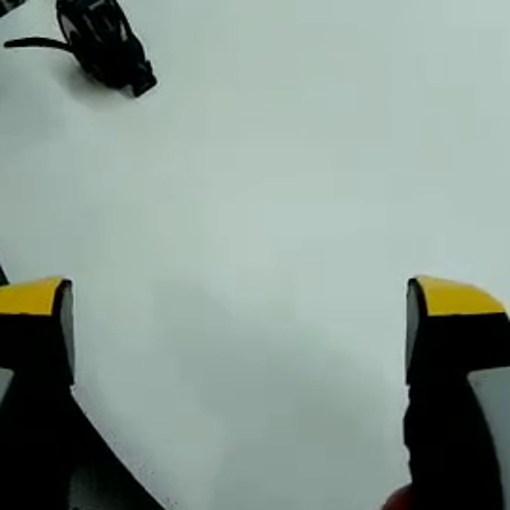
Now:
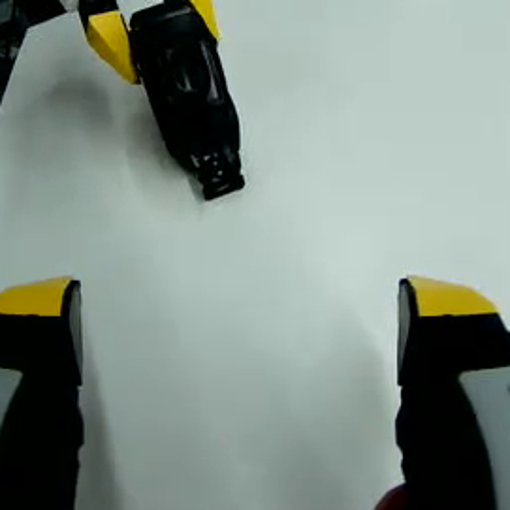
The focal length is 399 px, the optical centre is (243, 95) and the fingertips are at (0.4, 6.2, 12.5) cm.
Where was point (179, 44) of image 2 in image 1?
[100, 7]
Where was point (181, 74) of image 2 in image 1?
[103, 20]
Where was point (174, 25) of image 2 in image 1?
out of view
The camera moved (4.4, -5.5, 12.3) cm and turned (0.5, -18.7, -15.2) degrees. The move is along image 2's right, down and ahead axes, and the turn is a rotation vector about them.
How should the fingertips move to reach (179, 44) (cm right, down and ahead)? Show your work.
Match in image 1: (100, 7)
Lens distortion: too large to triangulate
Estimated depth ≈ 20.8 cm
Right of the camera = (x - centre x) * depth / focal length = (179 - 243) * 20.8 / 399 = -3.3 cm
Down from the camera = (y - centre y) * depth / focal length = (44 - 95) * 20.8 / 399 = -2.7 cm
Offset = (right, down, depth) - fingertips = (-3.3, -2.7, 20.8) - (0.4, 6.2, 12.5) = (-3.7, -8.9, 8.3) cm
Between the fingers? no
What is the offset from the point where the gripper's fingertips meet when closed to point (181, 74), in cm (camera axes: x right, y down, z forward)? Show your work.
Match in image 1: (103, 20)
Lens distortion: too large to triangulate
Estimated depth ≈ 20.7 cm
Right of the camera = (x - centre x) * depth / focal length = (181 - 243) * 20.7 / 399 = -3.2 cm
Down from the camera = (y - centre y) * depth / focal length = (74 - 95) * 20.7 / 399 = -1.1 cm
Offset = (right, down, depth) - fingertips = (-3.2, -1.1, 20.7) - (0.4, 6.2, 12.5) = (-3.6, -7.3, 8.2) cm
Between the fingers? no
